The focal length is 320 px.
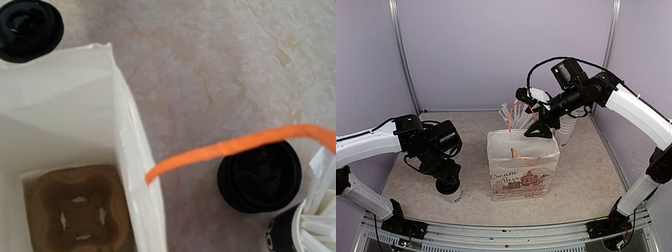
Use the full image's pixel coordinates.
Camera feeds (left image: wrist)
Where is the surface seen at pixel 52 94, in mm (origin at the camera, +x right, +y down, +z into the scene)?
(-73, -20, 196)

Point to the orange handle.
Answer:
[254, 142]

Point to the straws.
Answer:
(332, 218)

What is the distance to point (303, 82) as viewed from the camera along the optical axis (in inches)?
20.45

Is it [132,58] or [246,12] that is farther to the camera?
[246,12]

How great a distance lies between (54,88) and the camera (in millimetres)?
189

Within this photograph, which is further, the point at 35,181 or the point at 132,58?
the point at 132,58

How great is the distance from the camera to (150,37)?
1.644ft

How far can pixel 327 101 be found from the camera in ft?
1.683

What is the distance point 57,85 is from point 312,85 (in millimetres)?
460

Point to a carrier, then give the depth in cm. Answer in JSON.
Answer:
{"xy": [81, 218], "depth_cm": 37.5}

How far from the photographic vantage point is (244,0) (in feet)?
1.884

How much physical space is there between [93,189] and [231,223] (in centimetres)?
18.1

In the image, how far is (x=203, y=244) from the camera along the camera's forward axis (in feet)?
1.275

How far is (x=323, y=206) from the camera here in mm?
339

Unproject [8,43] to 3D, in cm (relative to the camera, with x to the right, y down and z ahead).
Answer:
(-17.1, -8.9, 31.9)

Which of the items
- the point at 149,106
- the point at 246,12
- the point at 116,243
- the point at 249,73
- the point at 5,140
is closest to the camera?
the point at 5,140

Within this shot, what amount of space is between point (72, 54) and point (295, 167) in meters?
0.292

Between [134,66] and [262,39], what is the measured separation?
233mm

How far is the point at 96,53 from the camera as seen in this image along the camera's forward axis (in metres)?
0.163
